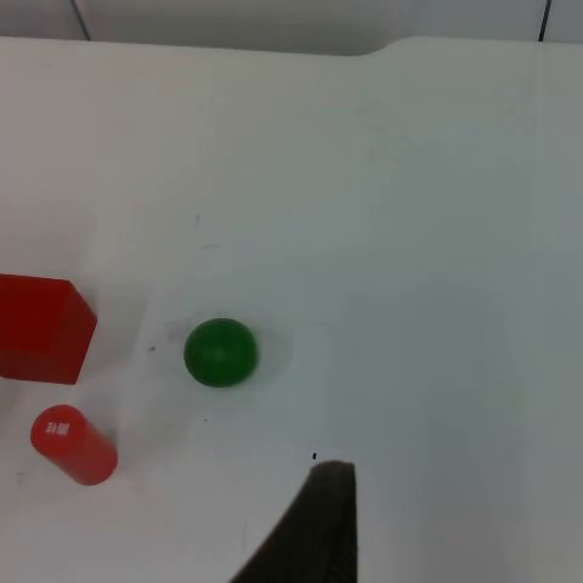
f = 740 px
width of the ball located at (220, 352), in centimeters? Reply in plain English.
The real width of the ball located at (220, 352) is roughly 4.5 cm.
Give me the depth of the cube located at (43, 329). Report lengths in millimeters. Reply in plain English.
The range from the camera to the cube located at (43, 329) is 437 mm.
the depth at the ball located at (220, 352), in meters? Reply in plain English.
The distance between the lens and the ball located at (220, 352) is 0.446 m.
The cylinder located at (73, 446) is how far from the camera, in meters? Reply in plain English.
In this image, the depth of the cylinder located at (73, 446) is roughly 0.393 m.
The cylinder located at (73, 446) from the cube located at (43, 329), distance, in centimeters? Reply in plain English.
Straight-line distance, the cylinder located at (73, 446) to the cube located at (43, 329): 8.3 cm.
